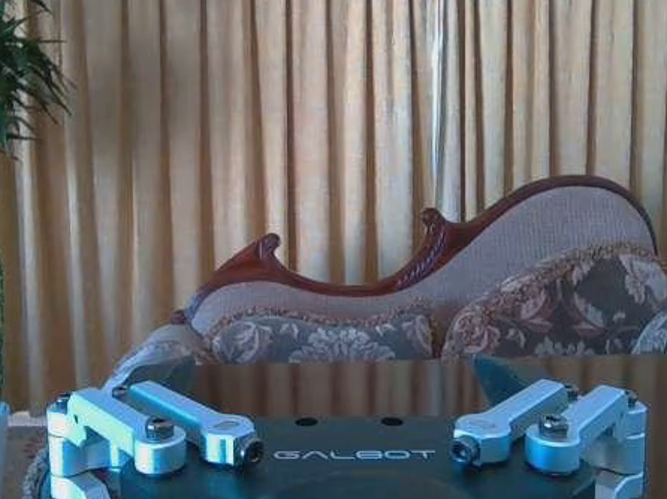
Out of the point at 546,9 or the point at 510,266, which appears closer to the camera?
the point at 510,266

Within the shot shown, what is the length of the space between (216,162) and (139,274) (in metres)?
0.596

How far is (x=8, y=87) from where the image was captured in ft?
5.854

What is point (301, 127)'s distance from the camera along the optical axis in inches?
98.73

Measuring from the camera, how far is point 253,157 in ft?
8.248

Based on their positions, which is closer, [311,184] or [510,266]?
[510,266]

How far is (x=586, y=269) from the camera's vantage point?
6.024 ft

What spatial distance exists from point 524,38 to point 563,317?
1.380 m

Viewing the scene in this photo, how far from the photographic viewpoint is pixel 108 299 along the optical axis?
2.537 metres

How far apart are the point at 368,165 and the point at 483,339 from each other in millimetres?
1047

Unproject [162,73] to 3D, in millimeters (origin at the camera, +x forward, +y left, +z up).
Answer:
(2443, 728, 746)

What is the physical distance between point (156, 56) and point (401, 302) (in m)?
1.461

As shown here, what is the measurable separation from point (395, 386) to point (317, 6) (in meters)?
2.072

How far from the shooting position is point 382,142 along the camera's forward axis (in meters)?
2.541

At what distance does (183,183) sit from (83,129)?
0.478m

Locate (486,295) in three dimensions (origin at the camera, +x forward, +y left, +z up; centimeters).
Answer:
(189.3, -48.3, -14.4)

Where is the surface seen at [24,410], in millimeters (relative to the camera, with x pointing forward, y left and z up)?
(2562, 1372, -715)

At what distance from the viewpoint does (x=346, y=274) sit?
8.571ft

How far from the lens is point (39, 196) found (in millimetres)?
2446

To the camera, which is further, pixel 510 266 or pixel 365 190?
pixel 365 190

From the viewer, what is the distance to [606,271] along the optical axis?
1833 mm
